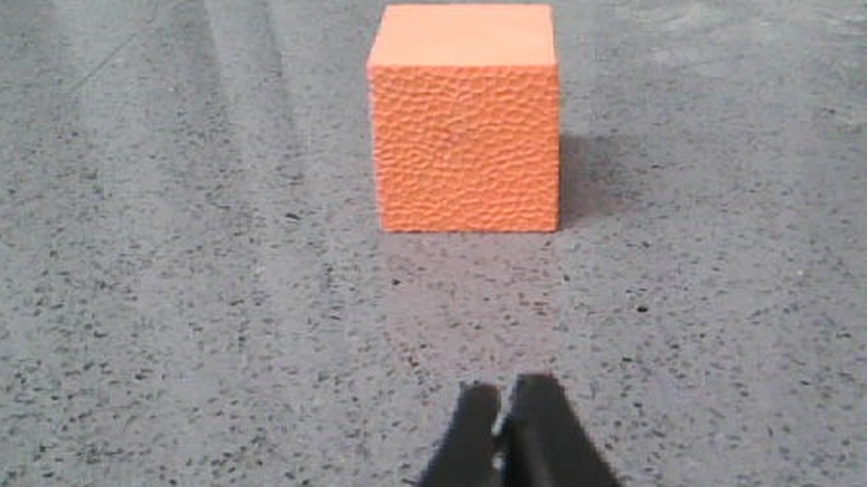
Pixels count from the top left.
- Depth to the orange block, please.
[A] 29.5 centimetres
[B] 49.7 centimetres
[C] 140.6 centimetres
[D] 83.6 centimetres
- A
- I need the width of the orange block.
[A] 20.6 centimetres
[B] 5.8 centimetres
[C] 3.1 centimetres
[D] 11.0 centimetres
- B
